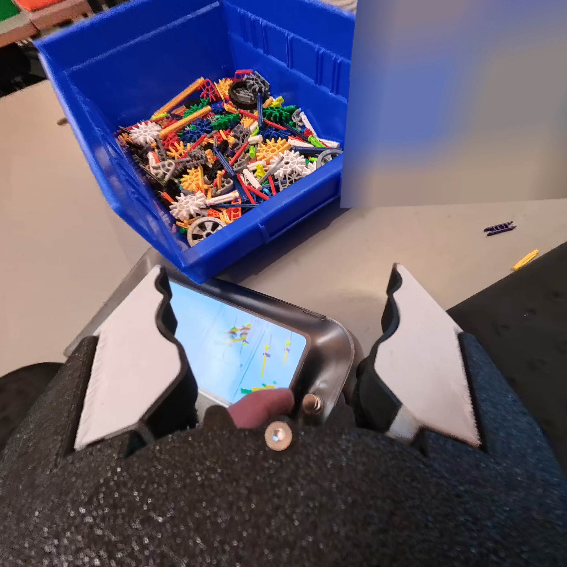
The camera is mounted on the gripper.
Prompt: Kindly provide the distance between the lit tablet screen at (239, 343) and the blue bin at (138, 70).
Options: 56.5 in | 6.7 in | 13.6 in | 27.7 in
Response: 13.6 in

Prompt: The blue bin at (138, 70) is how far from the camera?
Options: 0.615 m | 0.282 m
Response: 0.282 m

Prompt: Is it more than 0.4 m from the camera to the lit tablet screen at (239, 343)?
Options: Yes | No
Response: No

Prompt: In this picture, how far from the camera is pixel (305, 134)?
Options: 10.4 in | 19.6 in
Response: 10.4 in

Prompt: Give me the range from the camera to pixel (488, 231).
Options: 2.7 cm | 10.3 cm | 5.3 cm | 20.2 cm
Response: 20.2 cm

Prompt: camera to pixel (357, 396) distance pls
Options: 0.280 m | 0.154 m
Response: 0.154 m

